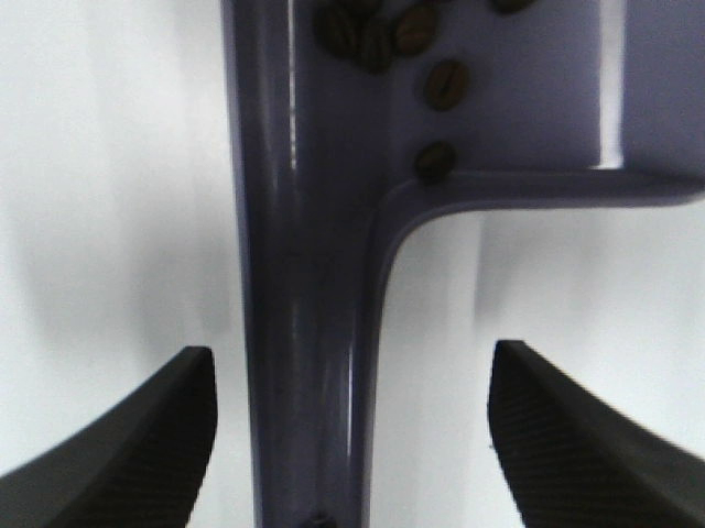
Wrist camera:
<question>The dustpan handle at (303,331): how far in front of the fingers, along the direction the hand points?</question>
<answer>20 mm.</answer>
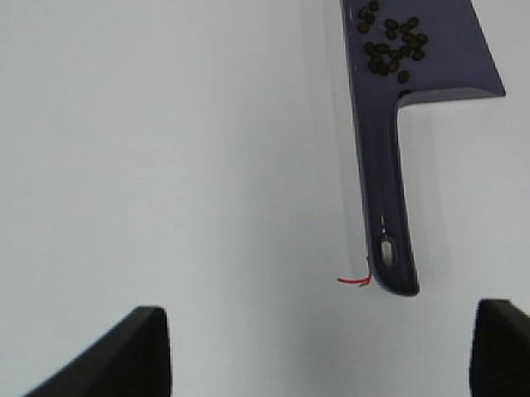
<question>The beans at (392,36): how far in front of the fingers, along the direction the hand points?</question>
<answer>353 mm.</answer>
